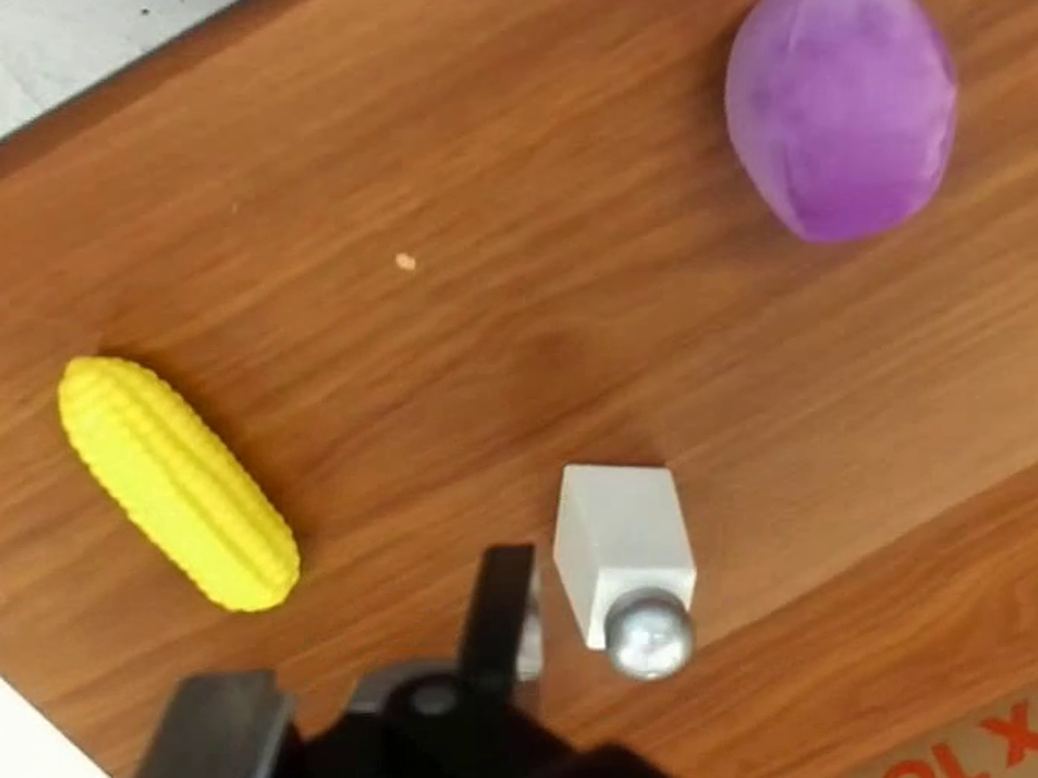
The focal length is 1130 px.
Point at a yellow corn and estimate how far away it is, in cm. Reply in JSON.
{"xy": [180, 482], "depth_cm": 31.3}
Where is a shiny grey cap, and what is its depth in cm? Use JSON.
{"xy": [648, 634], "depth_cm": 31.0}
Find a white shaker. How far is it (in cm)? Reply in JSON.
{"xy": [621, 545], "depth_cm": 32.6}
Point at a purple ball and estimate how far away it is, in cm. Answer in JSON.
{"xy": [842, 105], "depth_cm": 26.7}
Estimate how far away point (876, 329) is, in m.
0.359
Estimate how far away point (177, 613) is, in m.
0.363
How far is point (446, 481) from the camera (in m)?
0.358
